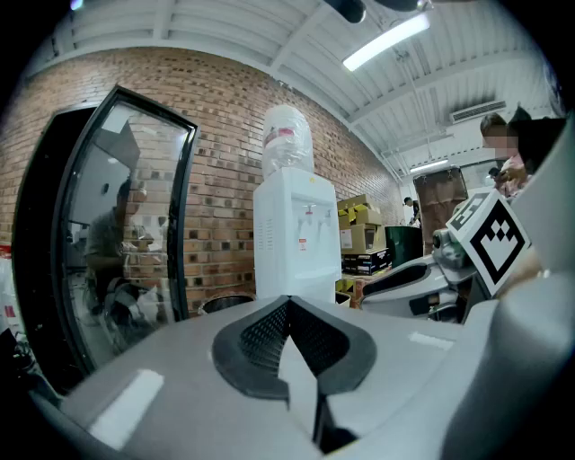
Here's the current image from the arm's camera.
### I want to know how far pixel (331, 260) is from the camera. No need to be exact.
559 mm

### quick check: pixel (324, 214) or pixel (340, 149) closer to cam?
pixel (324, 214)

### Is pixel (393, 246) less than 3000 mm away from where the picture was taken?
yes

